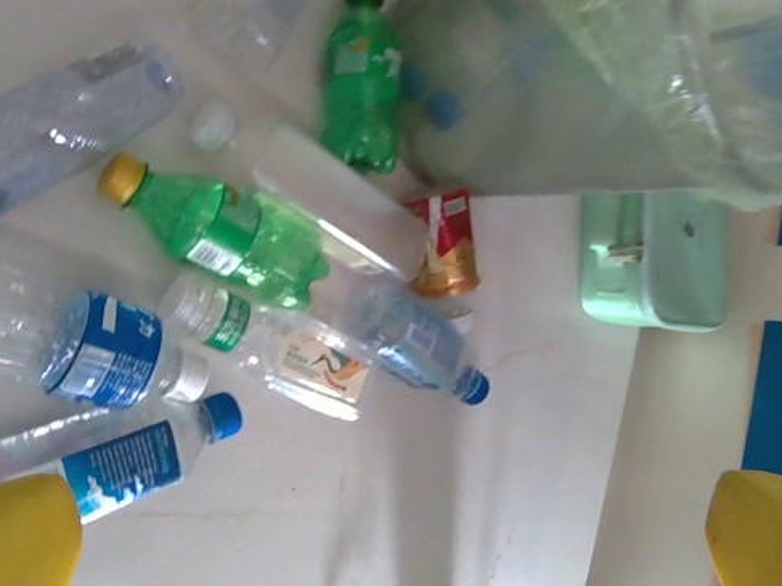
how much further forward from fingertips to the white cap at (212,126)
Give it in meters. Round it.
0.34 m
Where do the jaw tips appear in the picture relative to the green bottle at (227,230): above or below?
below
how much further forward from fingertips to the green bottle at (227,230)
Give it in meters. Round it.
0.30 m
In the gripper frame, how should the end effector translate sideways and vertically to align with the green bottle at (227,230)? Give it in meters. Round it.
0.10 m to the left, then 0.08 m down
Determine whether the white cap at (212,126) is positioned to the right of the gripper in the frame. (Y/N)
N
